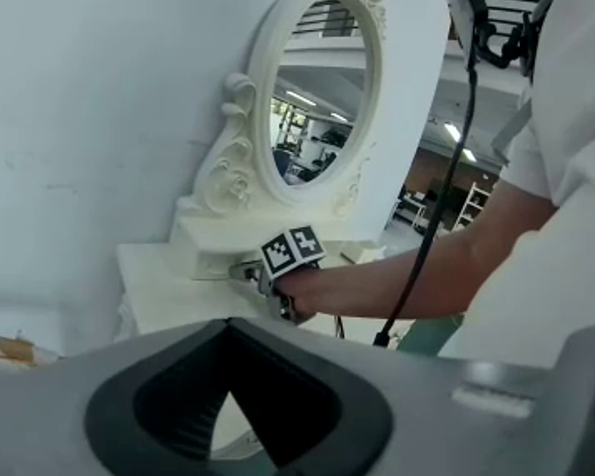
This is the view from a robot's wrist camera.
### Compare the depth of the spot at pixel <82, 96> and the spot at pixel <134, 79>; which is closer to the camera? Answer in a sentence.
Pretty sure it's the spot at pixel <82, 96>.

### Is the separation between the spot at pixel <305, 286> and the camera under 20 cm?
no

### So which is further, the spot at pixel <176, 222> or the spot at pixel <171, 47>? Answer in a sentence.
The spot at pixel <176, 222> is farther.

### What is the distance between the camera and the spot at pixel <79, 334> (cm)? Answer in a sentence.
The depth is 52 cm.

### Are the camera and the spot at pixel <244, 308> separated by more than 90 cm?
no

